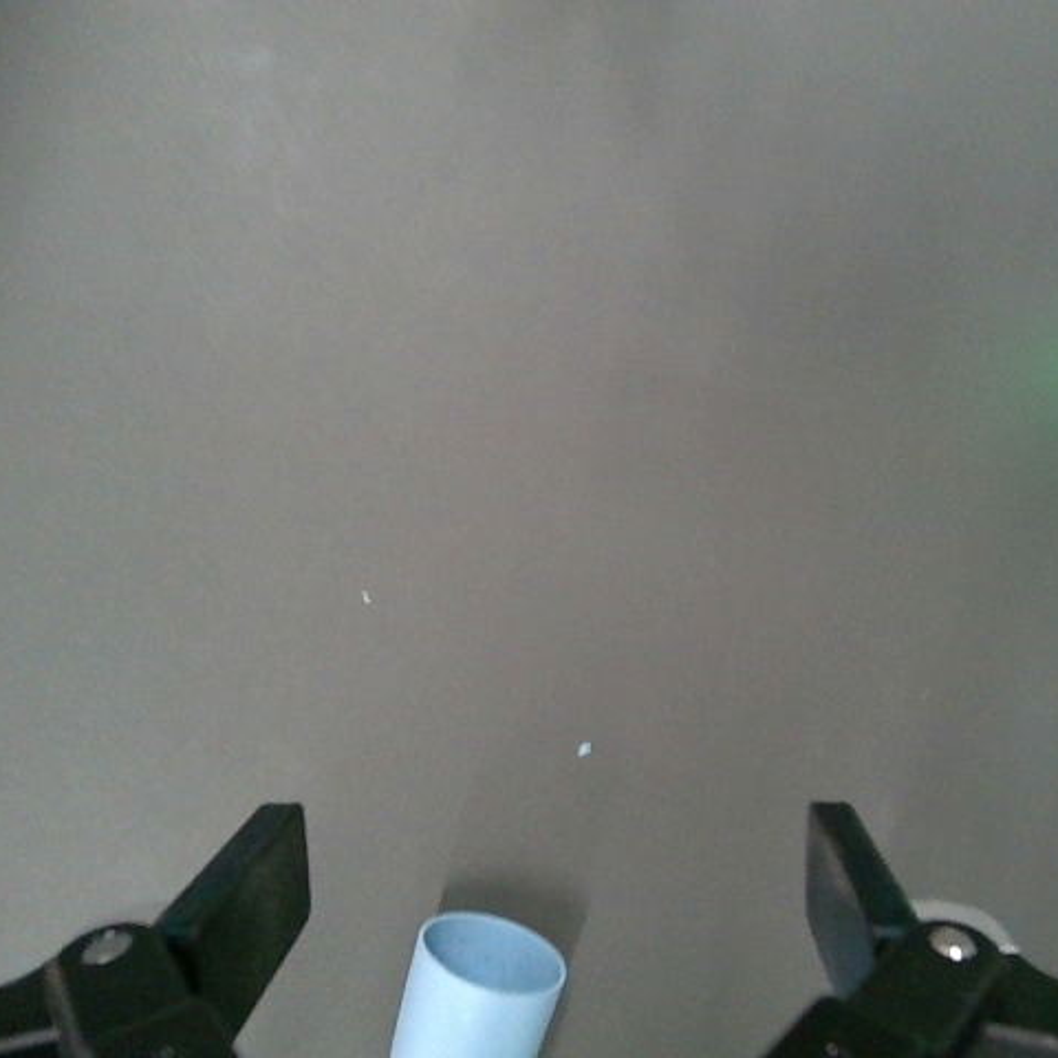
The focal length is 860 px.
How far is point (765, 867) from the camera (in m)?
0.509
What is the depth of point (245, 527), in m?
0.461
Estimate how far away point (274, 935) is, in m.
0.136
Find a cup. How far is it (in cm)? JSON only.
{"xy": [483, 990], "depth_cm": 39.5}
